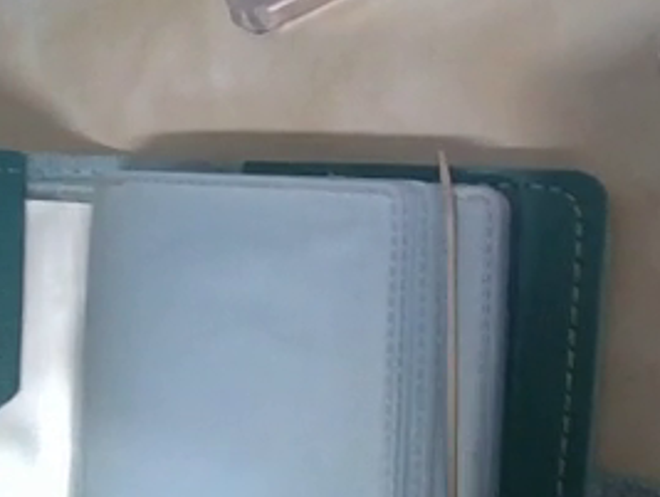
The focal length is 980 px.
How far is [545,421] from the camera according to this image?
13.2cm

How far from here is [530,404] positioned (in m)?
0.13

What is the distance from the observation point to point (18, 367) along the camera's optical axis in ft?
0.55

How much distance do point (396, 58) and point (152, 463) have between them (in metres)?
0.07

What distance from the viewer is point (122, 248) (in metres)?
0.15

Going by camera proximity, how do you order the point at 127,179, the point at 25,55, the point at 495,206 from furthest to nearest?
1. the point at 25,55
2. the point at 127,179
3. the point at 495,206

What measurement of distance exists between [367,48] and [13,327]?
74 mm

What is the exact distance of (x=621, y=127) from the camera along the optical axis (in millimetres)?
134

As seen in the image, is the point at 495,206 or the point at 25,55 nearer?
the point at 495,206

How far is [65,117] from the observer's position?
0.581ft

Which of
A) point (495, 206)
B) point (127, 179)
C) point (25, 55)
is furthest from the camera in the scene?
point (25, 55)

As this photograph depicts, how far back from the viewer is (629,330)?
0.438 ft

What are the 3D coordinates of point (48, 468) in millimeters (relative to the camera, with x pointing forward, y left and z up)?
(167, 46, -36)

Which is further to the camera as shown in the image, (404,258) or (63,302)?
(63,302)

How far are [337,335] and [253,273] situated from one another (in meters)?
0.02

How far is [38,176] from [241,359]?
5.0cm

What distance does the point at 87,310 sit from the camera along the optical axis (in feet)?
0.53

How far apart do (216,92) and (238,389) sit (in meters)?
0.05

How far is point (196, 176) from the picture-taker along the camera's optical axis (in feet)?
0.49

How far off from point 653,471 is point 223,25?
3.83 inches

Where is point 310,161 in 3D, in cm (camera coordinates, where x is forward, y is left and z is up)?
(15.6, 0.3, 1.4)

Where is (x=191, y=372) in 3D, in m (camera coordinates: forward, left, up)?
(0.148, 0.020, -0.018)
